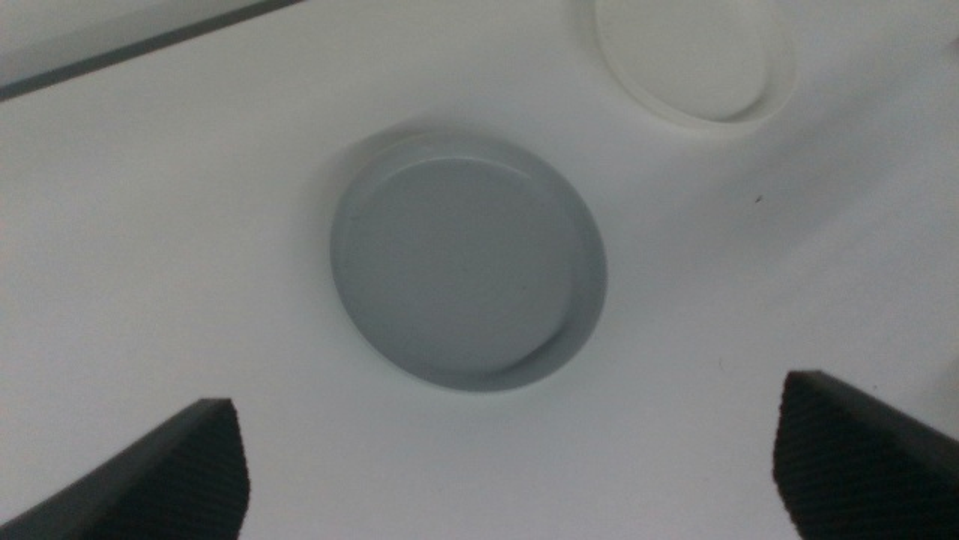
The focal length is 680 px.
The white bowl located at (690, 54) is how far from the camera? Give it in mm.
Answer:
585
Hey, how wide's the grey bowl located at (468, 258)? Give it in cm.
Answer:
18.7
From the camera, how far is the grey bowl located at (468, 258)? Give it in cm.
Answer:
45.3
